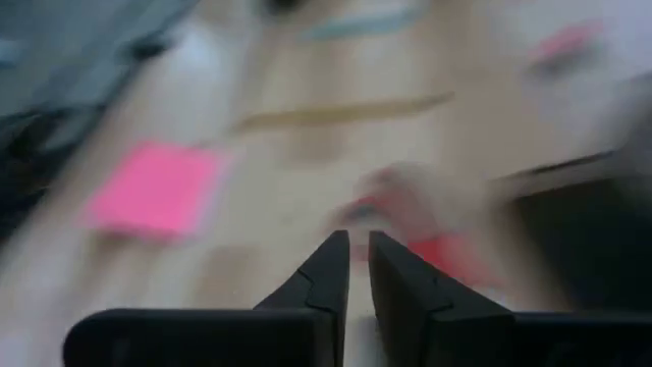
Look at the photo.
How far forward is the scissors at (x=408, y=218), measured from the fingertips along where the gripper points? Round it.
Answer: About 11 cm.
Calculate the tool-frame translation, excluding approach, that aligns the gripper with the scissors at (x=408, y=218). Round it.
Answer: Move the gripper 4 cm right and 5 cm down.
